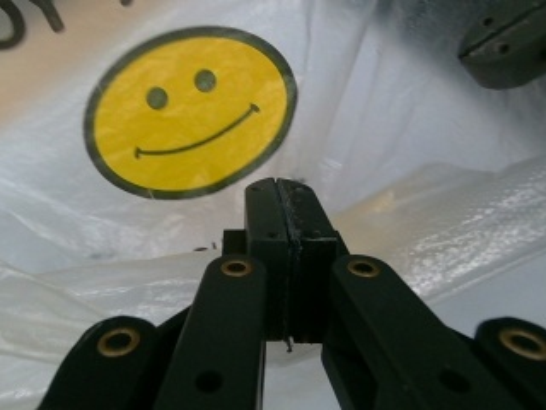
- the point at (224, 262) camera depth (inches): 3.1
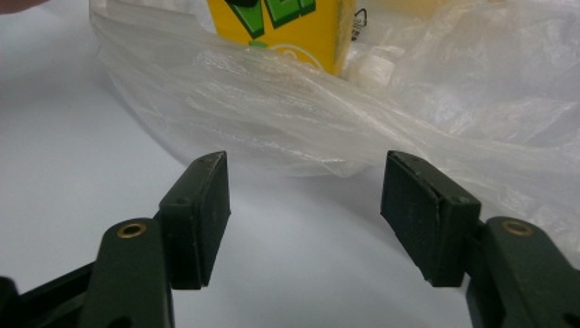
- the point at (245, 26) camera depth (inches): 6.4
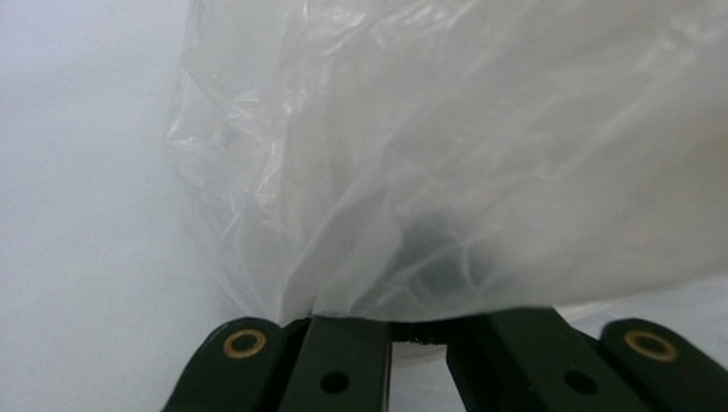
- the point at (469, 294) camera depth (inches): 3.1
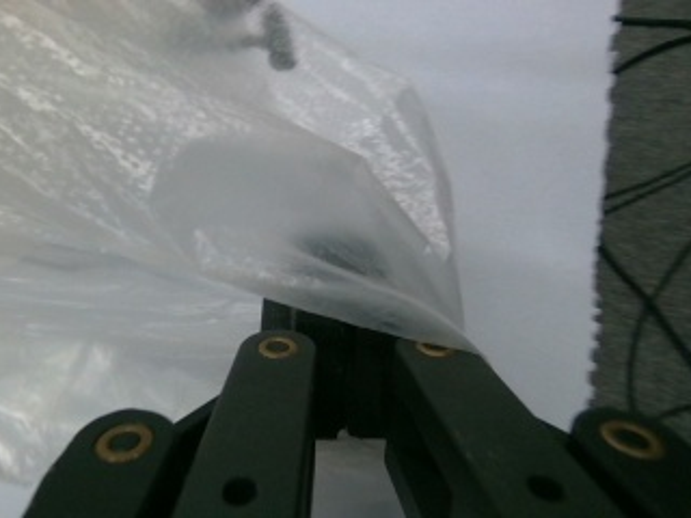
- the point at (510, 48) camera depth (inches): 5.4
